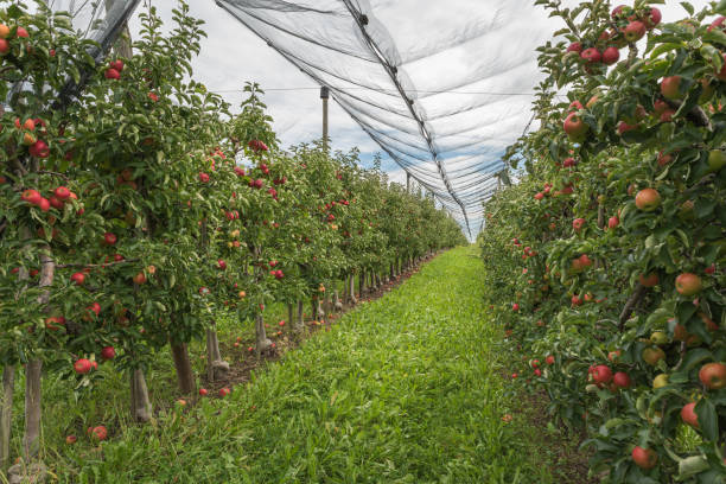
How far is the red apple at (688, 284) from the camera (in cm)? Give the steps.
Edge pixels: (674, 284), (702, 284)
Physical size ≈ 8.0 cm
Apparent size = 702 - 674 = 28 px
Focal length ≈ 360 px
Depth = focal length * physical size / apparent size = 360 * 8.0 / 28 = 102.9 cm
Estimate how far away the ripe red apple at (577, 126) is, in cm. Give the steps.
Edge pixels: (566, 117), (585, 136)
Physical size ≈ 9.0 cm
Apparent size = sqrt((585 - 566)^2 + (136 - 117)^2) = 27 px
Depth = focal length * physical size / apparent size = 360 * 9.0 / 27 = 120.0 cm
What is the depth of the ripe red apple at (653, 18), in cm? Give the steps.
Edge pixels: (653, 6), (653, 28)
Physical size ≈ 7.4 cm
Apparent size = 28 - 6 = 22 px
Depth = focal length * physical size / apparent size = 360 * 7.4 / 22 = 121.1 cm
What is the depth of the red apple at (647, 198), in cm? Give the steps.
Edge pixels: (634, 198), (660, 198)
Physical size ≈ 7.9 cm
Apparent size = 660 - 634 = 26 px
Depth = focal length * physical size / apparent size = 360 * 7.9 / 26 = 109.4 cm
